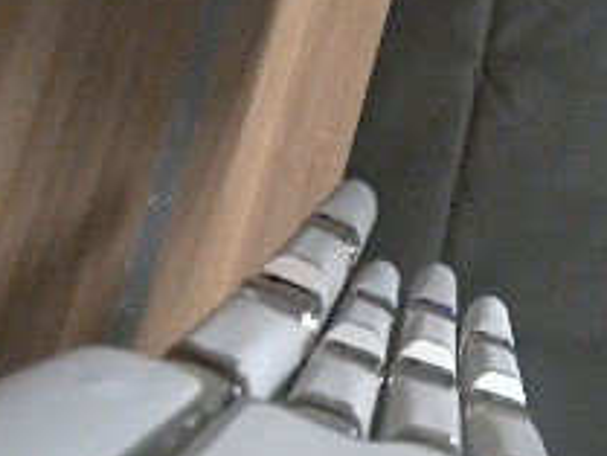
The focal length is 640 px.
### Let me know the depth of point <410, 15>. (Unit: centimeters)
Roughly 52.4 cm from the viewpoint.

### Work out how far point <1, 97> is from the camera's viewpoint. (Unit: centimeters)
About 17.9 cm.

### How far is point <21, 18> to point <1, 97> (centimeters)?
Best guess: 1.7 cm.

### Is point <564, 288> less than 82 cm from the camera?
Yes

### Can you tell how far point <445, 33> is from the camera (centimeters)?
It's 51.7 cm away.

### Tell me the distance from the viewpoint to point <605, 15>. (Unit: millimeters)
That's 492 mm.

